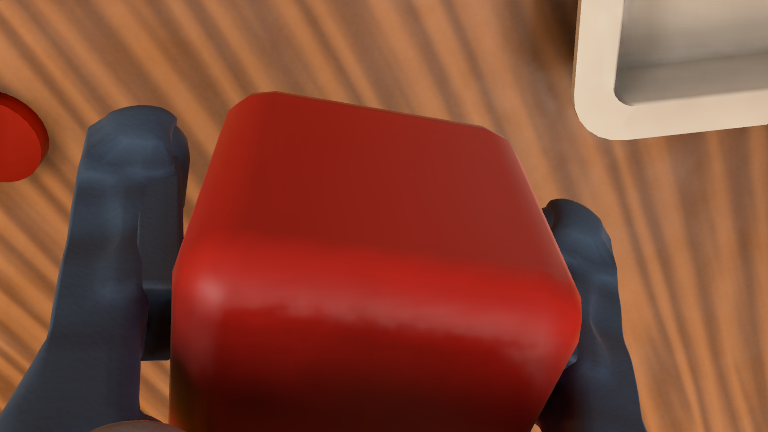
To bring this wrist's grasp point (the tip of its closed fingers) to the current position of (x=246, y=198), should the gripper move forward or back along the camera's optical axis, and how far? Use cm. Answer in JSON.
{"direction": "back", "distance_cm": 4.5}

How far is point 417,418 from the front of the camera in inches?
3.21

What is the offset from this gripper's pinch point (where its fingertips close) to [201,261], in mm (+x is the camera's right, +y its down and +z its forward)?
(-15, 8, -53)

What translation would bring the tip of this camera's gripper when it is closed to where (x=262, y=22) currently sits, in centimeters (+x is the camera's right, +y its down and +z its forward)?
(-4.9, -8.3, 15.9)

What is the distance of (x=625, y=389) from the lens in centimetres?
9.3

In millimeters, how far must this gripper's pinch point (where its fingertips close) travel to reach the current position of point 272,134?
34

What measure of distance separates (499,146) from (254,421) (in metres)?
0.06

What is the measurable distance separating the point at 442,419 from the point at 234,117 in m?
0.05

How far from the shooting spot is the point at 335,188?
0.274 ft

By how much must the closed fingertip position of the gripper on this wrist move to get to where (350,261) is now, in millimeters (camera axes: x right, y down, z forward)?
(1, 8, -50)

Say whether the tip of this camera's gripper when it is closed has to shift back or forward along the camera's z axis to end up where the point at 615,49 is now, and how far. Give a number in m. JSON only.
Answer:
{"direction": "forward", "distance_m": 0.127}

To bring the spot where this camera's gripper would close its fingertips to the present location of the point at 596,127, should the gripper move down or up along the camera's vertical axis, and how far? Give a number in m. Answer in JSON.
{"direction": "up", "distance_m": 0.035}

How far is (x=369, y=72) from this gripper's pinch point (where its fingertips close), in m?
0.19

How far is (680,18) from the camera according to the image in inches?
11.28

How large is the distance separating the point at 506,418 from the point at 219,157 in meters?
0.05

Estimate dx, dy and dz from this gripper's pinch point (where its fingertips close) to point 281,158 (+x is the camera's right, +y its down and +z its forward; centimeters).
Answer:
(-0.9, -0.5, -3.6)

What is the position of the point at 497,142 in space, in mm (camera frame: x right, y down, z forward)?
(19, -12, 106)

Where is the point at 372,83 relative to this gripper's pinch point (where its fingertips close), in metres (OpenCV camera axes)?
(-0.001, -0.060, 0.178)

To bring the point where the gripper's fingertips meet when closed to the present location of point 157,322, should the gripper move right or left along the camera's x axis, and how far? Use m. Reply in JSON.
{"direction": "left", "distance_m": 0.026}

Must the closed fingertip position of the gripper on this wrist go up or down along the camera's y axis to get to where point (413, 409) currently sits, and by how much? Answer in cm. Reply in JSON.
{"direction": "down", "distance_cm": 2.7}
